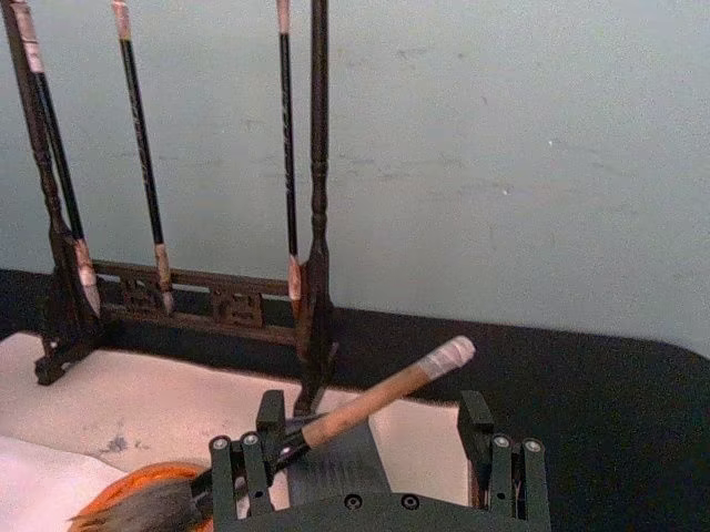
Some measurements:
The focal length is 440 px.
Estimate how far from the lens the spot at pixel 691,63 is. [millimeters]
Around 373 millimeters.
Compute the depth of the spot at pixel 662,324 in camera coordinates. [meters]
Around 0.471 meters.
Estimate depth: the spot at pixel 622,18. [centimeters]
Around 37.1 centimeters.
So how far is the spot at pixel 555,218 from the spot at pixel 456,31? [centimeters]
Around 20.9 centimeters.
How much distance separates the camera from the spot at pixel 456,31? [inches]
Around 15.8 inches.
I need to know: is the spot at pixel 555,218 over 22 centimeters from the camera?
Yes.
